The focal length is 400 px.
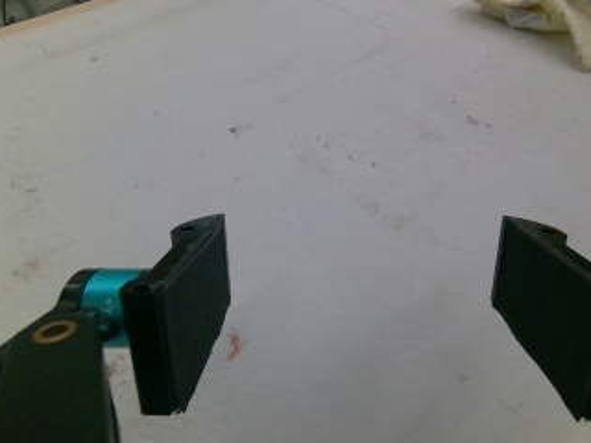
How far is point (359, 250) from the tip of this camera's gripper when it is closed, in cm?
7.5

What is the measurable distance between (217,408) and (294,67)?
0.237 metres

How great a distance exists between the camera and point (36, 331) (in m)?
0.069

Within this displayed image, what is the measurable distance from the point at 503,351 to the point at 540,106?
0.178m

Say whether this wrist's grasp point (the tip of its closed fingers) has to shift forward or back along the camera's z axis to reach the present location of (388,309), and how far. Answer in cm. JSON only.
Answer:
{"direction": "forward", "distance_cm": 5.3}

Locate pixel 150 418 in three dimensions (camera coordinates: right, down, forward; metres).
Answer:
(-0.051, 0.070, 0.146)

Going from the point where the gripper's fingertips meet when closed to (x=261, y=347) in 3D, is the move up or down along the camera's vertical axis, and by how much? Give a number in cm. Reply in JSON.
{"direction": "down", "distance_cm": 4.2}

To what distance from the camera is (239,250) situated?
0.191 meters

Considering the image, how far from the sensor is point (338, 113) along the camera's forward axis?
0.255 meters

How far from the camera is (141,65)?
30.9cm

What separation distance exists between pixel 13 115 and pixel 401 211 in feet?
0.849

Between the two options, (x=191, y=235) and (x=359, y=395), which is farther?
(x=359, y=395)

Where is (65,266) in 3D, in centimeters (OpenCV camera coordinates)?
(-10.5, 2.1, 19.2)

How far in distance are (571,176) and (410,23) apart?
19.9cm

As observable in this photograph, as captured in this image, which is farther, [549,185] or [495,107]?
[495,107]

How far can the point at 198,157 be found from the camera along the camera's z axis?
0.236 meters

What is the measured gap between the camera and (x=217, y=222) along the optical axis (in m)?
0.105

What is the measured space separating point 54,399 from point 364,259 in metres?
0.143

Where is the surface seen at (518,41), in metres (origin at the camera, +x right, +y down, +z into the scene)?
(0.178, -0.144, 0.306)

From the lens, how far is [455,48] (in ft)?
0.991

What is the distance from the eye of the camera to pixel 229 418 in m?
0.144

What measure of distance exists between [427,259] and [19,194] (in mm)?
216

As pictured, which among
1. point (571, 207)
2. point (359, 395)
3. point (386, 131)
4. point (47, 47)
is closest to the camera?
point (359, 395)

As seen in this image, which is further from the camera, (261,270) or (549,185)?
(549,185)

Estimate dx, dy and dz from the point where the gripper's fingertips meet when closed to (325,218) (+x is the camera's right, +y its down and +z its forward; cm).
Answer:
(-0.2, -0.9, 8.8)

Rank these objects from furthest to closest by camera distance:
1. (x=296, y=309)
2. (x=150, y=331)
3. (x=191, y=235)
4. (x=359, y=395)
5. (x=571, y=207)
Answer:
(x=571, y=207) > (x=296, y=309) > (x=359, y=395) > (x=191, y=235) > (x=150, y=331)

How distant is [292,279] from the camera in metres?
0.178
